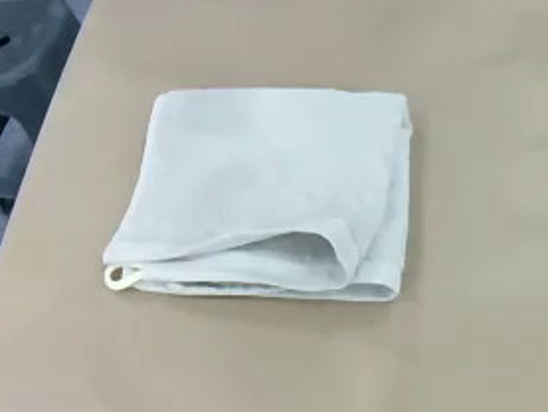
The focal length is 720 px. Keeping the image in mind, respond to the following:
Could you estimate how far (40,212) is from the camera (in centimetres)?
53.8

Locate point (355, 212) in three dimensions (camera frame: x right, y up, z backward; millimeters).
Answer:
(56, -5, -499)

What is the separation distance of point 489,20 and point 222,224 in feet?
0.981

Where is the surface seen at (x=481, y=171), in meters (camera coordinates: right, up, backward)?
(0.150, 0.026, -0.506)

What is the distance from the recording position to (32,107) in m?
1.386

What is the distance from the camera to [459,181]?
504mm

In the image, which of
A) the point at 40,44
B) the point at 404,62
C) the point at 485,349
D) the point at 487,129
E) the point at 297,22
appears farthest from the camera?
the point at 40,44

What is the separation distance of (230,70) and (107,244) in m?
0.184

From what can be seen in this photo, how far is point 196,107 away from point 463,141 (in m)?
0.212

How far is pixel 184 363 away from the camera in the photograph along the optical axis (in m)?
0.450

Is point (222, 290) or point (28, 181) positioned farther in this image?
point (28, 181)

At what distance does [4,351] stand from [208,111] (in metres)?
0.241

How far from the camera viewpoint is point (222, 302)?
18.62 inches

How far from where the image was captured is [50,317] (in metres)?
0.483

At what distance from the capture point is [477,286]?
0.454 meters

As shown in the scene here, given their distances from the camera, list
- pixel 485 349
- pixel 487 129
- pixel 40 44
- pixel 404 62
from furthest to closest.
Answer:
pixel 40 44 > pixel 404 62 > pixel 487 129 > pixel 485 349

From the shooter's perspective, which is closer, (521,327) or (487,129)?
(521,327)

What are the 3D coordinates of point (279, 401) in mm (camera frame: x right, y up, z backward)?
(2, -118, -427)

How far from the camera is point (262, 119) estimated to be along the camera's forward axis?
55.9 cm

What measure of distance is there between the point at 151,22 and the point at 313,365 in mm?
370

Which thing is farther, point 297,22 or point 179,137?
point 297,22

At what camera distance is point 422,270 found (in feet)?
1.529

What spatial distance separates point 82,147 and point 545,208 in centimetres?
36.1
